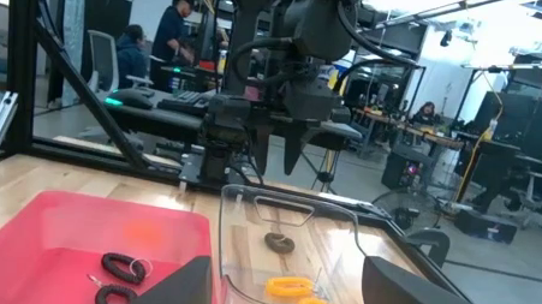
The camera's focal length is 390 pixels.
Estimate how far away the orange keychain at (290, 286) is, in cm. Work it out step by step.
Actual size ≈ 6.0 cm
Edge pixels: (266, 286), (313, 286)
Size in the image = 313 − 266 = 47 px
Depth = focal length × actual size ÷ size in the image = 390 × 6.0 ÷ 47 = 49.8 cm
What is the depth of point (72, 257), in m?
0.42
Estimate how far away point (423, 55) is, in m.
4.88
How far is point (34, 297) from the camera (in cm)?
35.6
